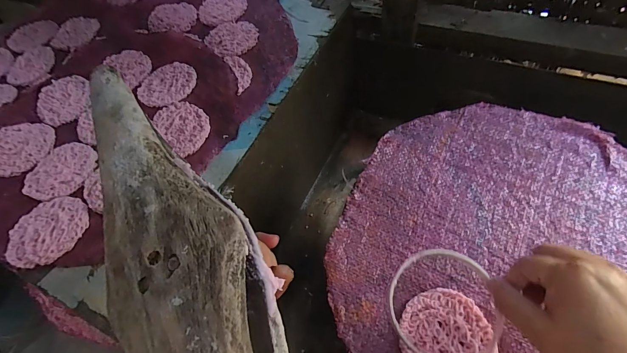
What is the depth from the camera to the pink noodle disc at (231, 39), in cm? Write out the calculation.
Opposite edges: (204, 40), (259, 35)
Real size across the line of sight: about 8.2 cm
Size in the image = sqrt((259 - 204)^2 + (40 - 35)^2) = 55 px
Focal length: about 330 px
Depth = focal length * real size / size in the image = 330 * 8.2 / 55 = 49.2 cm
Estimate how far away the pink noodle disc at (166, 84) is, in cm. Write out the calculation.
Opposite edges: (137, 97), (196, 73)
Real size across the line of sight: about 8.5 cm
Size in the image = sqrt((196 - 137)^2 + (97 - 73)^2) = 64 px
Depth = focal length * real size / size in the image = 330 * 8.5 / 64 = 43.8 cm
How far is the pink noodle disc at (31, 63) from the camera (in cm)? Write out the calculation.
Opposite edges: (6, 80), (53, 52)
Real size across the line of sight: about 8.6 cm
Size in the image = sqrt((53 - 6)^2 + (80 - 52)^2) = 55 px
Depth = focal length * real size / size in the image = 330 * 8.6 / 55 = 51.6 cm
